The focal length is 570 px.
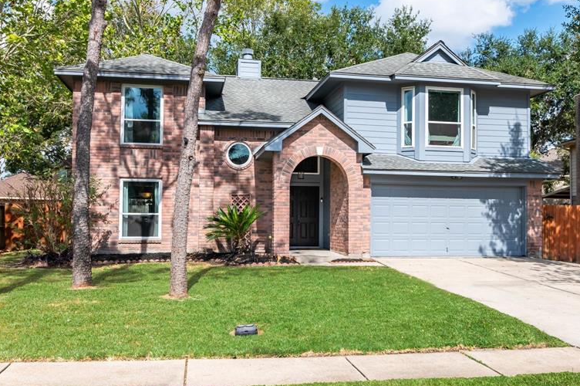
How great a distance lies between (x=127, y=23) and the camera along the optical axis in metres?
28.3

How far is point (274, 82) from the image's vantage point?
2154cm

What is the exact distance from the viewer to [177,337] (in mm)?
7420

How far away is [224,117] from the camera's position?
55.5 ft

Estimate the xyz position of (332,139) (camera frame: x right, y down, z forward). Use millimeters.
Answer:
(1216, -1547, 16180)

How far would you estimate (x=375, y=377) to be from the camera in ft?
19.3

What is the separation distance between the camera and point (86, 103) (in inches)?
449

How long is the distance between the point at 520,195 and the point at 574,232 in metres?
2.03

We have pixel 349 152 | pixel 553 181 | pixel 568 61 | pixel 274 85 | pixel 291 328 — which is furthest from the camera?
pixel 553 181

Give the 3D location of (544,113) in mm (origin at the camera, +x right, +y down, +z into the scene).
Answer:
(16646, -5167, 35854)

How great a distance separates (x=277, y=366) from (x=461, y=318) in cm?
343

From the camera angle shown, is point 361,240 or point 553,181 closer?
point 361,240

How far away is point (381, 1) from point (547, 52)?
35.9 feet

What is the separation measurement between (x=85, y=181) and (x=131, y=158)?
588cm

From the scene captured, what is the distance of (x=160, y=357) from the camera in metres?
6.67

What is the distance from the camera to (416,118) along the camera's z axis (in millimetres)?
17469

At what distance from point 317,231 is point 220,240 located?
356cm

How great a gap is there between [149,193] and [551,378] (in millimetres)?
13664

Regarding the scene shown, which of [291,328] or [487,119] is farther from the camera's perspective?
[487,119]

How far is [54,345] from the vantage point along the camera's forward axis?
7.11m

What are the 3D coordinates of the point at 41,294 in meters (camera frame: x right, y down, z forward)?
(-4.48, 1.82, 10.63)

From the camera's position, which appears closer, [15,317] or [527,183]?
[15,317]

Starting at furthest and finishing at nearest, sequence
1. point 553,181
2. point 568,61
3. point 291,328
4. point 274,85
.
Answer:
1. point 553,181
2. point 568,61
3. point 274,85
4. point 291,328
